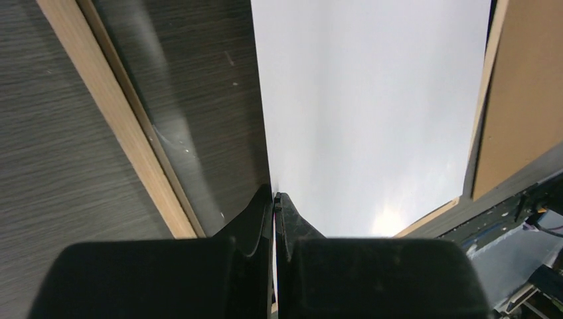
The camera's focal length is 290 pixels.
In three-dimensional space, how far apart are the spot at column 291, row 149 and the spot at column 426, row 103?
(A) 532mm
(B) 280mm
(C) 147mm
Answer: C
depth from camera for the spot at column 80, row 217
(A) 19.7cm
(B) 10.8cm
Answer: A
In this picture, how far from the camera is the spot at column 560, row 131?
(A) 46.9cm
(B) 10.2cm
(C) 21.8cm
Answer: A
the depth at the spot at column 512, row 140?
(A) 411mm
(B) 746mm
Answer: A
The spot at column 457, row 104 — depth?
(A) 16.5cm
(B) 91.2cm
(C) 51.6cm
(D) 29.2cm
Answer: D
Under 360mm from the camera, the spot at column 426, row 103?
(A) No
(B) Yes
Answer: B
